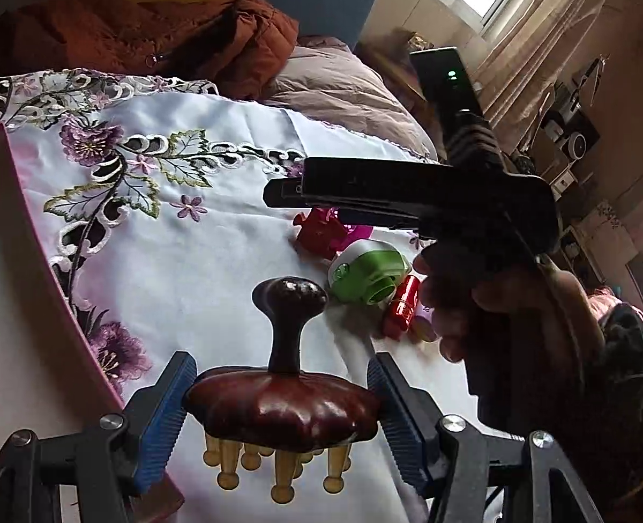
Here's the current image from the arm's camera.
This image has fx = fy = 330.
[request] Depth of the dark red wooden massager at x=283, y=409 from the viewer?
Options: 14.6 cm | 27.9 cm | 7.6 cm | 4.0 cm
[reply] 7.6 cm
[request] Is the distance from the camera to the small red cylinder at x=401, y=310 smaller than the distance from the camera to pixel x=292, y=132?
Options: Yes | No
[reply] Yes
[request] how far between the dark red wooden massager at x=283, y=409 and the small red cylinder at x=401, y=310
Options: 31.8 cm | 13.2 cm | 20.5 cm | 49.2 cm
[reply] 20.5 cm
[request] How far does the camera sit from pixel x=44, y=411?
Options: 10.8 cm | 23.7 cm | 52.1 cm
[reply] 10.8 cm
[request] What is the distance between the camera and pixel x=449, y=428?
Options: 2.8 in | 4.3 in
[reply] 2.8 in
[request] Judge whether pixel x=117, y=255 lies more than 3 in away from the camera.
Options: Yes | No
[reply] Yes
